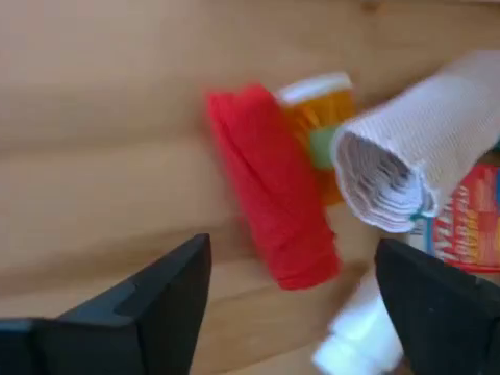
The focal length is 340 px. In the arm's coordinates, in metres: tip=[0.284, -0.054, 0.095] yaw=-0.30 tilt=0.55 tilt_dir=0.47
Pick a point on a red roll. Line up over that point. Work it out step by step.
Red roll: pixel (271, 188)
Going straight down, the gripper lands at: (215, 227)
Gap right in the picture ≈ 0.019 m
Gap up in the picture ≈ 0.022 m
Picture right, in the arm's axes = (cos(yaw), sin(yaw)) = (cos(-0.30), sin(-0.30)) = (0.955, -0.296)
Picture up, in the arm's axes = (-sin(yaw), cos(yaw)) = (0.296, 0.955)
Move = gap right × picture right + gap up × picture up = 0.019 × (0.955, -0.296) + 0.022 × (0.296, 0.955) = (0.025, 0.015) m
Target = tip + move = (0.284, -0.054) + (0.025, 0.015) = (0.309, -0.039) m
Length of the move = √(0.025² + 0.015²) = 0.029 m
Already lined up (within 0.02 m)? 0.029 ≥ 0.02, so no
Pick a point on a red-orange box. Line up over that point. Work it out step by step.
Red-orange box: pixel (495, 218)
Going straight down, the gripper lands at: (215, 227)
Gap right in the picture ≈ 0.196 m
Gap up in the picture ≈ 0.002 m
Picture right, in the arm's axes = (cos(yaw), sin(yaw)) = (cos(-0.30), sin(-0.30)) = (0.955, -0.296)
Picture up, in the arm's axes = (-sin(yaw), cos(yaw)) = (0.296, 0.955)
Move = gap right × picture right + gap up × picture up = 0.196 × (0.955, -0.296) + 0.002 × (0.296, 0.955) = (0.188, -0.056) m
Target = tip + move = (0.284, -0.054) + (0.188, -0.056) = (0.472, -0.110) m
Length of the move = √(0.188² + (-0.056)²) = 0.196 m
Already lined up (within 0.02 m)? 0.196 ≥ 0.02, so no
